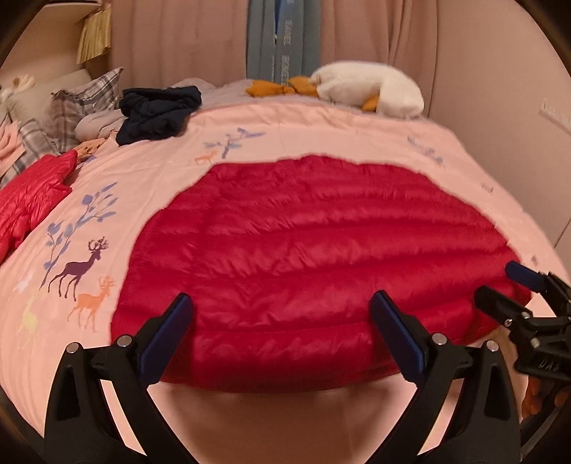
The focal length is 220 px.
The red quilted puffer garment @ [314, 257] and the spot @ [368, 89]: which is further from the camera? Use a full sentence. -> Between the red quilted puffer garment @ [314, 257] and the spot @ [368, 89], the object deeper in the scene is the spot @ [368, 89].
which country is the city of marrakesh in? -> marrakesh is in morocco.
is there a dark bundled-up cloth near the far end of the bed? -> yes, there's a dark bundled cloth there.
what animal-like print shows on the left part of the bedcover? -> deer with antlers
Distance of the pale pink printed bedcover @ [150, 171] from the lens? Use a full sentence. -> From where the picture was taken, the pale pink printed bedcover @ [150, 171] is about 40.0 centimeters away.
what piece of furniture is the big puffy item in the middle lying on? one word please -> bed
